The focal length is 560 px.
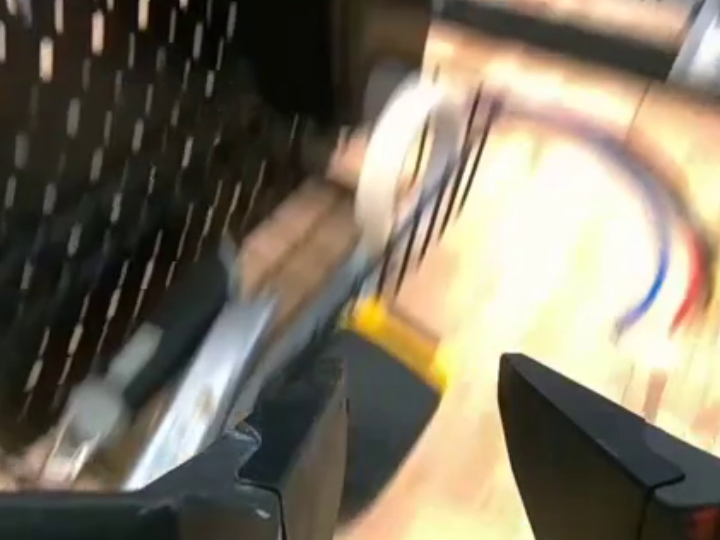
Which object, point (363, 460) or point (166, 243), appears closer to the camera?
point (363, 460)

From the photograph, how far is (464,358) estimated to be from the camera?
34.1 cm

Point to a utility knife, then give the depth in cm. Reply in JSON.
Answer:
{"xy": [194, 376], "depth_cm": 27.2}

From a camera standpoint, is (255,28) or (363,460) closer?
(363,460)

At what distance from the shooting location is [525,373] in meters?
0.093

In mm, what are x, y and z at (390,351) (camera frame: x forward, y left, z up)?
(193, -11, -28)

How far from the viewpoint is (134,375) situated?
274 millimetres

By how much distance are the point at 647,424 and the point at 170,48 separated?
0.839ft

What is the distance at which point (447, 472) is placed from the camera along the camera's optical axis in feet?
0.962

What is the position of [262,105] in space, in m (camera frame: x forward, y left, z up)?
(0.329, 0.057, 0.096)

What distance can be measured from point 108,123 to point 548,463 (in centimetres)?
23.5

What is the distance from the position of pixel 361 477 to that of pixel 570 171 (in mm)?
361

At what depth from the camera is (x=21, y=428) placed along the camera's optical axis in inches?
10.44

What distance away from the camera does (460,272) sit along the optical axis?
38.8 centimetres

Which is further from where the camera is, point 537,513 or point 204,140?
point 204,140

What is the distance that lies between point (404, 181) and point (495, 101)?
27.5 cm

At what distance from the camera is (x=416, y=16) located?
28.2 centimetres

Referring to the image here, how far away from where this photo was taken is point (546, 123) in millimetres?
507
